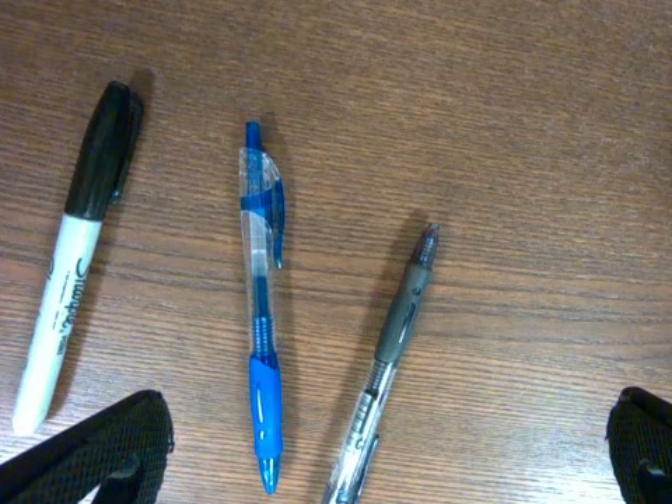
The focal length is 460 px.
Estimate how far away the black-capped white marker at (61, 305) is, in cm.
17.2
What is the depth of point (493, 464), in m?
0.193
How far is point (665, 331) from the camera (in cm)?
19.5
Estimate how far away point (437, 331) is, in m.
0.187
